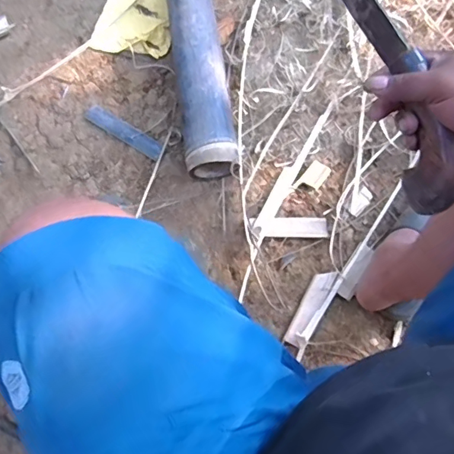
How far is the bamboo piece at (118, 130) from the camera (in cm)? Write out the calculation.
Edge pixels: (87, 110), (160, 153)
Real span ≈ 16.1 cm
Apparent span = √((160 - 87)² + (153 - 110)²) = 85 px
Focal length ≈ 470 px
Depth = focal length × real span / apparent span = 470 × 16.1 / 85 = 89.0 cm
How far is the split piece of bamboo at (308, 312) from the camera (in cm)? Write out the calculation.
Edge pixels: (328, 272), (288, 344)
Real span ≈ 13.5 cm
Apparent span = √((328 - 288)² + (344 - 272)²) = 82 px
Depth = focal length × real span / apparent span = 470 × 13.5 / 82 = 77.4 cm
